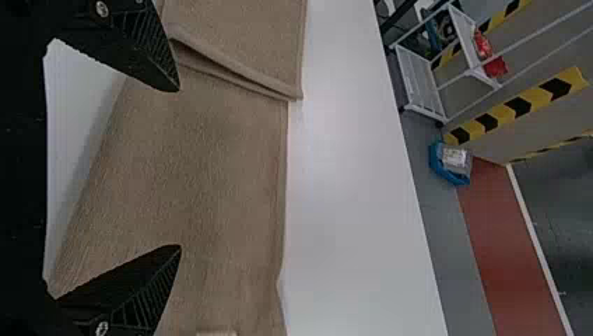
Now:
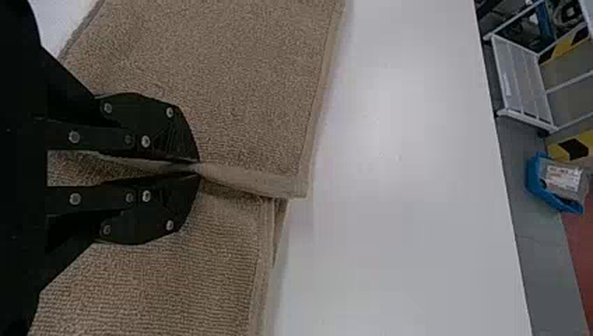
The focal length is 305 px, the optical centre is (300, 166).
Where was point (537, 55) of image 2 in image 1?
[430, 62]
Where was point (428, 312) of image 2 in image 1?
[356, 173]
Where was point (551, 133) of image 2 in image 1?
[444, 124]
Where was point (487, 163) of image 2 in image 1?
[386, 97]
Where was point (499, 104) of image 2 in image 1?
[405, 100]
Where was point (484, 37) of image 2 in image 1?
[390, 46]
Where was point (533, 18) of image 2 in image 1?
[425, 34]
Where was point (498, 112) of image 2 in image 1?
[405, 107]
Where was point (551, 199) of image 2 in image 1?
[447, 175]
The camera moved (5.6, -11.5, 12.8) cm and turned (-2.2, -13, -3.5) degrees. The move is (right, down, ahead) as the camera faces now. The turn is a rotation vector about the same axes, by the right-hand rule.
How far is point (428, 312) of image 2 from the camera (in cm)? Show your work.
In image 1: (356, 173)
Lens distortion: small
Without the rotation = (356, 173) rotated by (2.2, 13, 3.5) degrees = (432, 167)
Disparity in y = 167 − 312 = -145 px
Pixels from centre = 167 − 166 = 1 px
Depth = (focal length × move down − pixels from centre × move ahead) / disparity = (305 × (-11.5) − 1 × 12.8) / (-145) = (-3507.5 − 12.8) / (-145) = -3520.3 / (-145) = 24.3 cm
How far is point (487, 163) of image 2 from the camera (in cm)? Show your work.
In image 1: (386, 97)
Lens distortion: small
Without the rotation = (386, 97) rotated by (2.2, 13, 3.5) degrees = (474, 85)
Disparity in y = 85 − 163 = -78 px
Pixels from centre = 85 − 166 = -81 px
Depth = (focal length × move down − pixels from centre × move ahead) / disparity = (305 × (-11.5) − (-81) × 12.8) / (-78) = (-3507.5 − (-1036.8)) / (-78) = -2470.7 / (-78) = 31.7 cm
